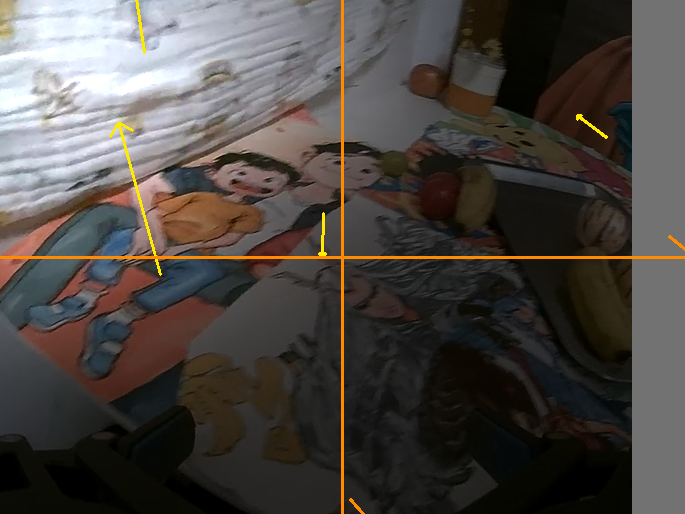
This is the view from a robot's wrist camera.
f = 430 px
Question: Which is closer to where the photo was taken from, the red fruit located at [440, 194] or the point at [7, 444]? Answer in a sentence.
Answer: I'd say the point at [7, 444].

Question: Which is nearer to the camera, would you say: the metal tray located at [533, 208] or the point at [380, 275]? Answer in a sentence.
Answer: The point at [380, 275] is in front.

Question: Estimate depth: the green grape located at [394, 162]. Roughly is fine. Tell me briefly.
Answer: Close to 39 centimeters.

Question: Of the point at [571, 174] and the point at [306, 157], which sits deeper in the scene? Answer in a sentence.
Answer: I think the point at [571, 174].

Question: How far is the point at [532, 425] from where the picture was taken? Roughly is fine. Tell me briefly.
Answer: 17 centimeters from the camera.

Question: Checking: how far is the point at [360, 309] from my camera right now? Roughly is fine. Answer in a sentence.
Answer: That's 24 centimeters.

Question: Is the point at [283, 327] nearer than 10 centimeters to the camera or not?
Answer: no

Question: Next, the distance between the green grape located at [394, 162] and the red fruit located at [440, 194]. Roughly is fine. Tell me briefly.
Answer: Around 8 centimeters.

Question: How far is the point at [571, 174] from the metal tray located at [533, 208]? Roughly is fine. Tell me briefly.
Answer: Approximately 14 centimeters.

